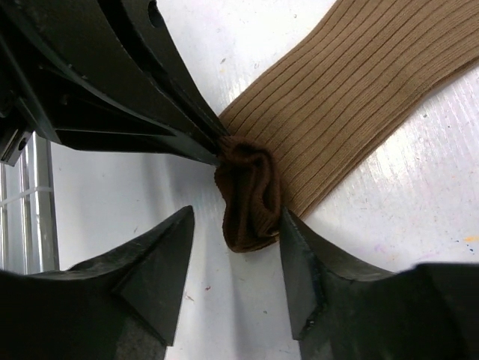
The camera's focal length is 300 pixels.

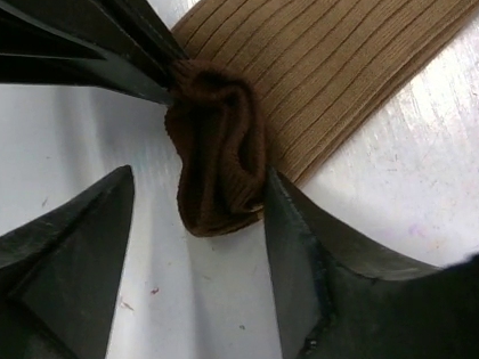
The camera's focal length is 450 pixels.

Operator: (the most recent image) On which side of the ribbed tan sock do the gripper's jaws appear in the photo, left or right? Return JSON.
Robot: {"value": "left"}
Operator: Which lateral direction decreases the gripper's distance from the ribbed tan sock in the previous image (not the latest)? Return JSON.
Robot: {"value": "right"}
